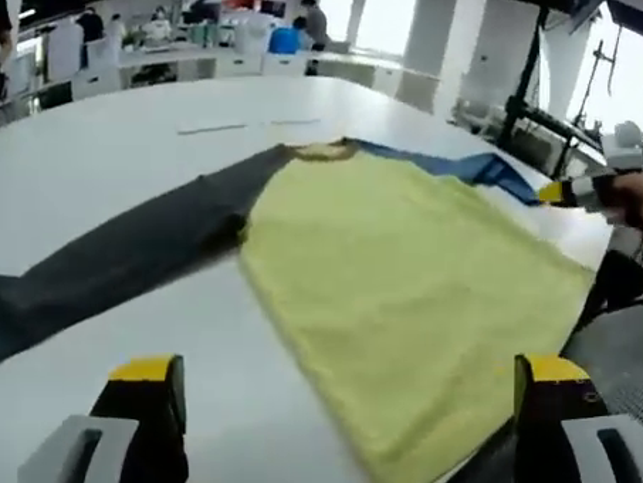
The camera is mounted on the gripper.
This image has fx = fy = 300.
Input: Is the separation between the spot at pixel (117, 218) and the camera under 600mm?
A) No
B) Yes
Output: B)
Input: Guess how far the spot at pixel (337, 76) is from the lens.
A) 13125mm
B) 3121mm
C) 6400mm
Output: B)
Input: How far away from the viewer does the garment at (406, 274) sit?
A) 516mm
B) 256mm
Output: B)
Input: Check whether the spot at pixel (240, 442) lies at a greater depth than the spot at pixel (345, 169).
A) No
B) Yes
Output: A)
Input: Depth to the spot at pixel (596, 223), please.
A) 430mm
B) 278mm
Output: A)
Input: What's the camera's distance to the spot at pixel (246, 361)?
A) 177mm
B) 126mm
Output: A)
